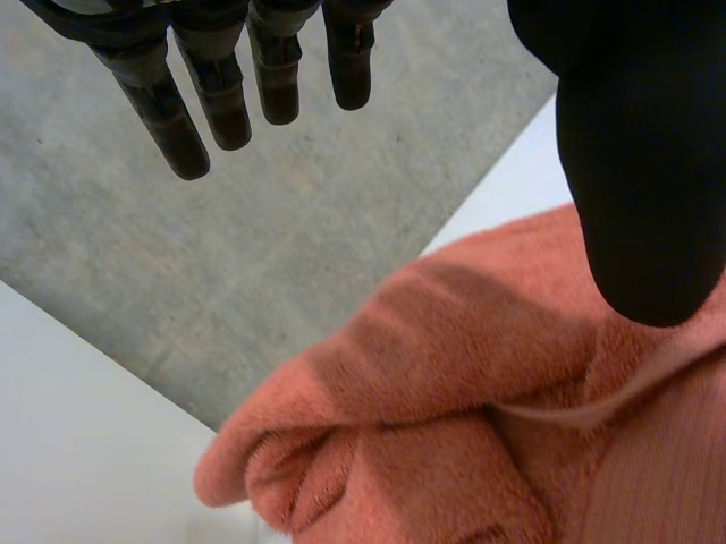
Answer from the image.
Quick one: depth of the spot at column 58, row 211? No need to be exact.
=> ~16 inches.
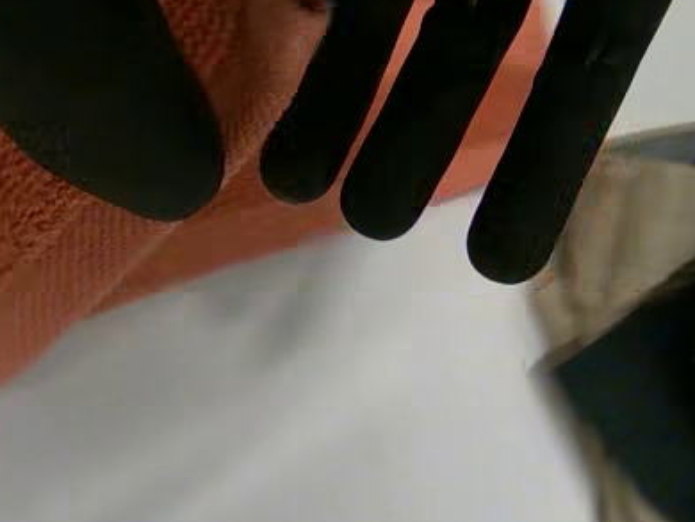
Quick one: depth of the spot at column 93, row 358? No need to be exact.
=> ~7 inches.
